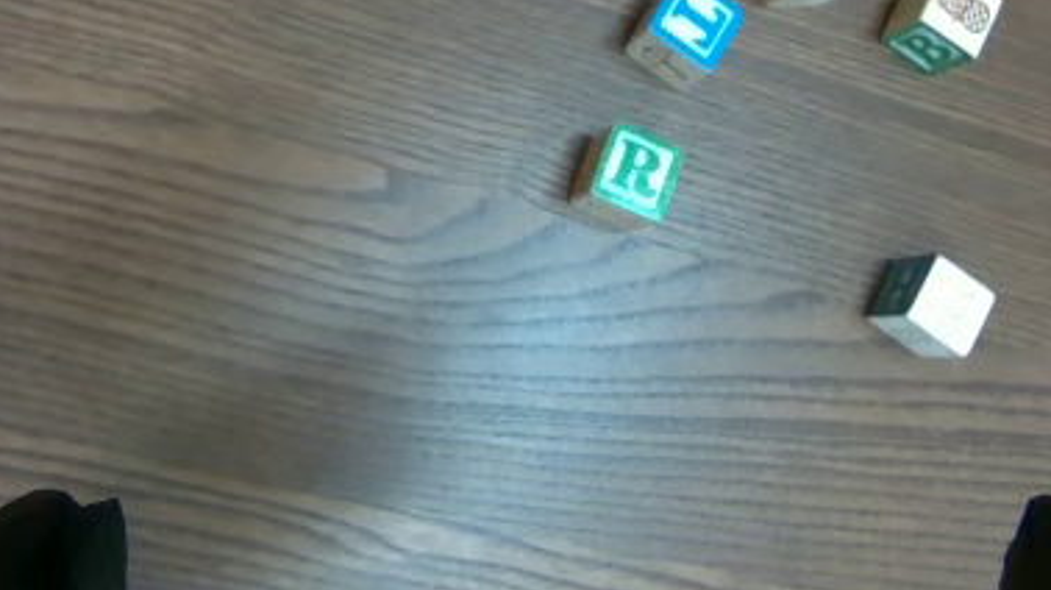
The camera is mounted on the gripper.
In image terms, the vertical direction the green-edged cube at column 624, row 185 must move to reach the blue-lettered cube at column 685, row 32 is up.
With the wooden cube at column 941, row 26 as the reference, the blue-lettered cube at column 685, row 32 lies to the left in the picture.
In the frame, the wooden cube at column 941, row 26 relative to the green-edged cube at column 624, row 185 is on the right.
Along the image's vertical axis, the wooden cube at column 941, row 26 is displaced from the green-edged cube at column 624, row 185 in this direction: up.
